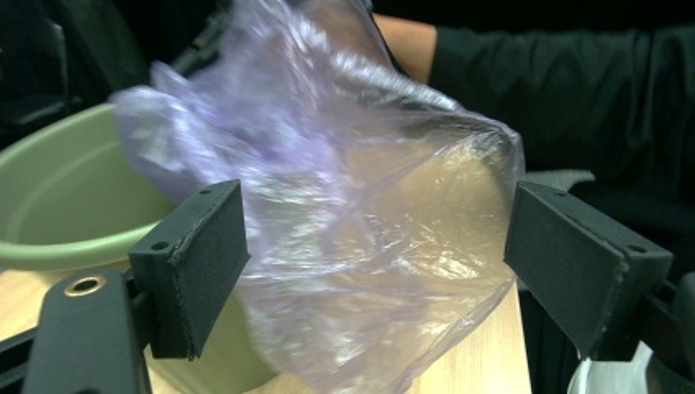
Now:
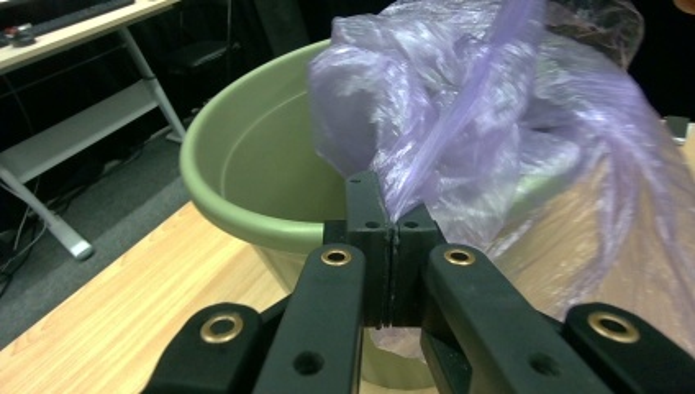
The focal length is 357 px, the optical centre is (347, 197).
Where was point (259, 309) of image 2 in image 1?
hidden
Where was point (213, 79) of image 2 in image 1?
hidden
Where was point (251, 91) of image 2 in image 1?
[51, 145]
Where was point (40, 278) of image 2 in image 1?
out of view
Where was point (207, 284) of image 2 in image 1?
hidden
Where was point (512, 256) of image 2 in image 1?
hidden
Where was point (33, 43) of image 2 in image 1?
out of view
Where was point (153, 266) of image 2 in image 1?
out of view
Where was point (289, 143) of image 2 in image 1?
[102, 190]
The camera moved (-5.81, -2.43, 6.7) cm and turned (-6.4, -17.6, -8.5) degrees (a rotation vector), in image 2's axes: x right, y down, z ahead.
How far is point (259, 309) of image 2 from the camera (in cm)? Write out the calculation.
Match in image 1: hidden, so can't triangulate
Depth by eye ≈ 33.9 cm
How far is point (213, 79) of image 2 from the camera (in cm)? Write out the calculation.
Match in image 1: hidden, so can't triangulate
Depth by eye ≈ 223.9 cm
